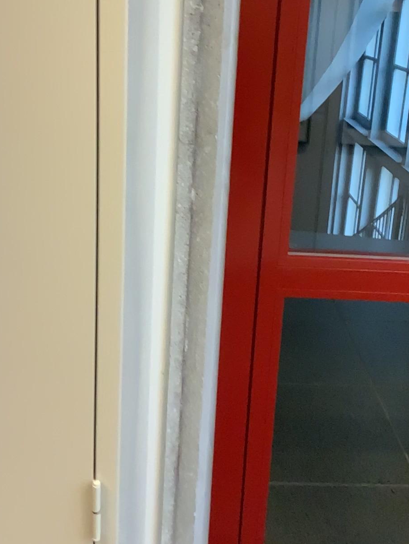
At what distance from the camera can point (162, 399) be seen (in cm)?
155

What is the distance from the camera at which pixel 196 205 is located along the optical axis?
137 centimetres

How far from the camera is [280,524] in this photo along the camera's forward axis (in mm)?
2349

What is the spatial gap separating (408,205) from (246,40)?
3.15 meters

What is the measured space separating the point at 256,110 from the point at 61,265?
2.16 ft

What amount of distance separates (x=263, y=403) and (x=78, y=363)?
2.62 ft

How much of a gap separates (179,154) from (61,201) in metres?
0.54

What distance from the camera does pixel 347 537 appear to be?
231 centimetres

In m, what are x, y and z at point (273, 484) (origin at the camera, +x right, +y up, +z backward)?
(0.24, -0.73, -2.55)

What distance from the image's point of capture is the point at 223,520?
1719mm

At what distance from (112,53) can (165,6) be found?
54 cm

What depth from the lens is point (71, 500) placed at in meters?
0.98

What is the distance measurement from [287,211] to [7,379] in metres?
0.78

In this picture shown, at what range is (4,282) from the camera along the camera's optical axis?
0.87 metres

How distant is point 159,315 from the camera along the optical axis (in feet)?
4.83

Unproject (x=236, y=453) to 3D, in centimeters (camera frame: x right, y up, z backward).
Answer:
(7, -41, -165)

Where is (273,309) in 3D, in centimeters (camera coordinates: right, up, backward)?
(15, -8, -155)

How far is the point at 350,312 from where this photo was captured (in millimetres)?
3856
